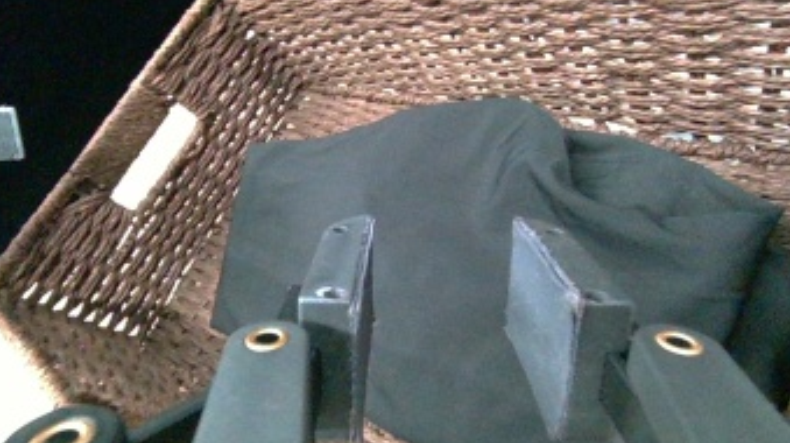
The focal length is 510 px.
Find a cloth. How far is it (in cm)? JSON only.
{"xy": [450, 166], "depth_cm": 25.4}
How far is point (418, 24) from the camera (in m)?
0.29
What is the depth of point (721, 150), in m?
0.25
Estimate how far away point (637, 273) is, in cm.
18.2
